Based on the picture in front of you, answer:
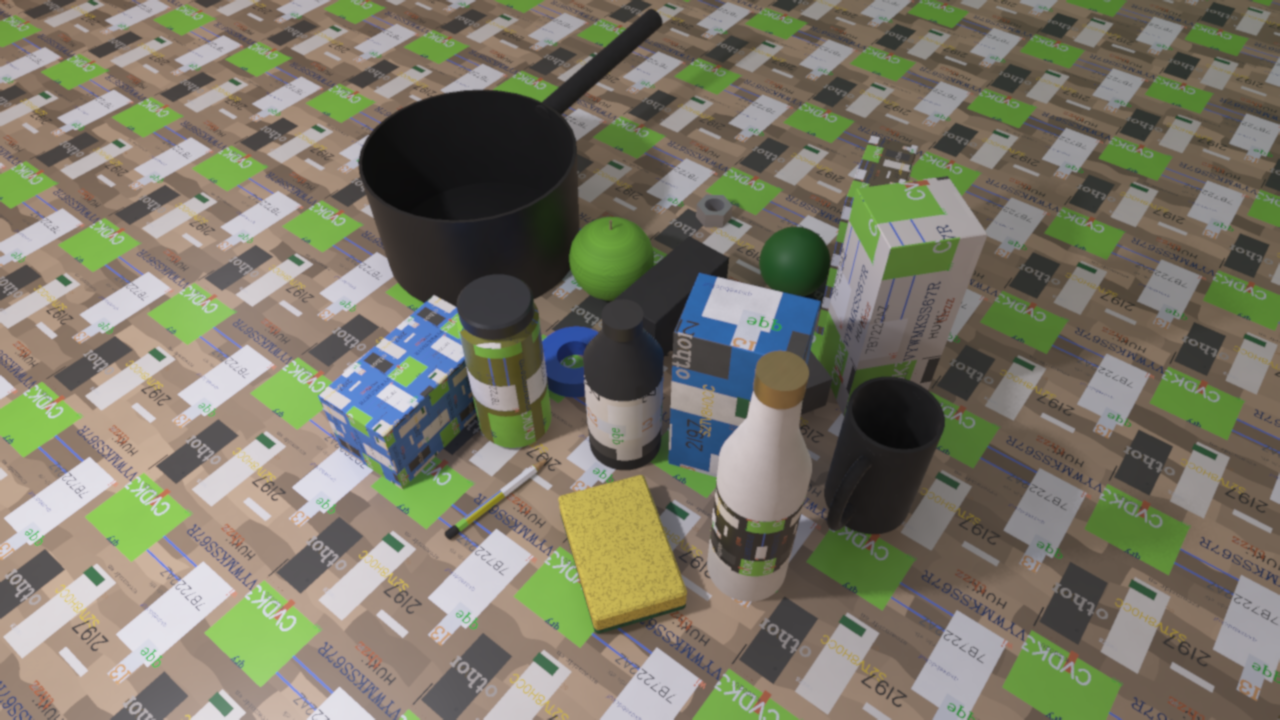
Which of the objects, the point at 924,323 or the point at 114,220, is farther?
the point at 114,220

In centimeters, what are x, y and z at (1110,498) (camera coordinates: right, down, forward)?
(37.8, 11.1, 73.3)

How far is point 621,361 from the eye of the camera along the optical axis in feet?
2.169

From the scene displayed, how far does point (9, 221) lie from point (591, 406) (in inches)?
27.21

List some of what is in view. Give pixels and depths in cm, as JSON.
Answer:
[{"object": "box", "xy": [404, 395], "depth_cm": 70.7}]

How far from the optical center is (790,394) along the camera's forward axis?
0.512m

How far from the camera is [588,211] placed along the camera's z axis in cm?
96.2

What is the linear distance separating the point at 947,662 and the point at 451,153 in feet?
2.193

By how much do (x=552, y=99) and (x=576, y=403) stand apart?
310 mm

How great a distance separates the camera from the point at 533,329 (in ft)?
2.212

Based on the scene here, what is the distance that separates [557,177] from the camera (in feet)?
3.084

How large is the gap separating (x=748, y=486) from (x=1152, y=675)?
0.332m

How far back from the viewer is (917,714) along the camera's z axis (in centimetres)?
62.2

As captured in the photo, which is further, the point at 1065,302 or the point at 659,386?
the point at 1065,302

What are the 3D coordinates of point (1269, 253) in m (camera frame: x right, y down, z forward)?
(0.634, -0.107, 0.919)

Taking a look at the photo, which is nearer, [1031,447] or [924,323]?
[924,323]

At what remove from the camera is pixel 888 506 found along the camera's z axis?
2.232ft

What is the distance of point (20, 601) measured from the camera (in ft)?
2.217
